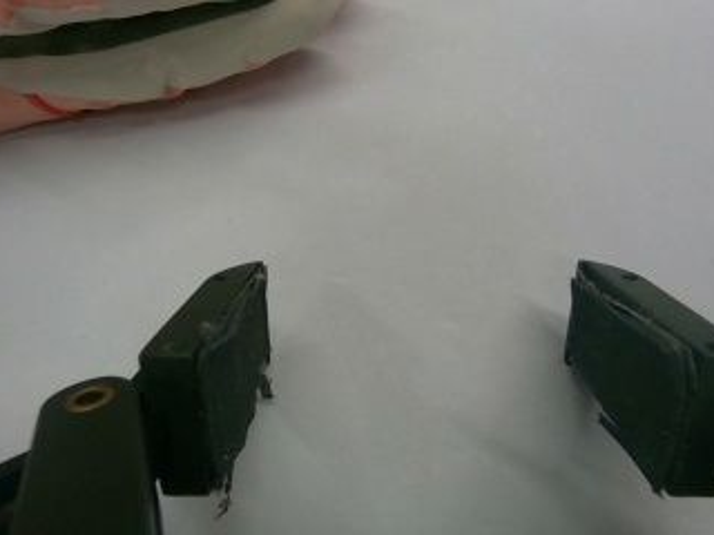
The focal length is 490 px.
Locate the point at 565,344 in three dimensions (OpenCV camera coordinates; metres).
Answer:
(0.049, 0.018, 0.112)

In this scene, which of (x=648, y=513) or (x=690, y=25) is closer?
(x=648, y=513)

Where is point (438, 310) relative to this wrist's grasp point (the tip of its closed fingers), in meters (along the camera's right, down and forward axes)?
(0.006, 0.004, 0.008)

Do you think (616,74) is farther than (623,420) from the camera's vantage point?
Yes

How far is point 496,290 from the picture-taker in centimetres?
12.2

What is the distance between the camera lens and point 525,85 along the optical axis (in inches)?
6.11

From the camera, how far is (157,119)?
0.156 m

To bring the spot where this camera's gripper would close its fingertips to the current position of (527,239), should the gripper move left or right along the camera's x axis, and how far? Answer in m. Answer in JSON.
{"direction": "right", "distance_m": 0.032}

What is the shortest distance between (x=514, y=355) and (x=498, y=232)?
1.35 inches

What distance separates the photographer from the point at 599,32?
0.544ft

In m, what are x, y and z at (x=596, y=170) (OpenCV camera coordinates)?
(0.070, -0.028, 0.138)

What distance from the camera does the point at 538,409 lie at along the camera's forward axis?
0.353 feet

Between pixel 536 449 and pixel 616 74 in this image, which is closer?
pixel 536 449

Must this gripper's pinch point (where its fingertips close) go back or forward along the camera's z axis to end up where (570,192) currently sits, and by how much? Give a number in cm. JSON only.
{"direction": "forward", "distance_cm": 2.3}

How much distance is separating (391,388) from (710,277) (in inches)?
3.43

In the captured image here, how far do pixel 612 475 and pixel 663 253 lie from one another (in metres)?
0.060

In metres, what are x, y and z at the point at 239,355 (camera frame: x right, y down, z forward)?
(-0.019, 0.014, 0.079)

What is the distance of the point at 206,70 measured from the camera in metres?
0.146

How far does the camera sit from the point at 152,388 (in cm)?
6.5

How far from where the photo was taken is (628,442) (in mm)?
75

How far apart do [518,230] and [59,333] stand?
120 millimetres

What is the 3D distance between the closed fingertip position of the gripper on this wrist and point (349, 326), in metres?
0.019

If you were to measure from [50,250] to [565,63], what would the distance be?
0.167 meters

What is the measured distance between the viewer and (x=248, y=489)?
0.103m

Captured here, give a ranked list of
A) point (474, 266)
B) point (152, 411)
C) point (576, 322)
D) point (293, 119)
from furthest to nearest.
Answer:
point (293, 119), point (474, 266), point (576, 322), point (152, 411)

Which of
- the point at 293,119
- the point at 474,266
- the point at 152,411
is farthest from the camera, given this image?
the point at 293,119

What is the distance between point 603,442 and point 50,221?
0.498 feet
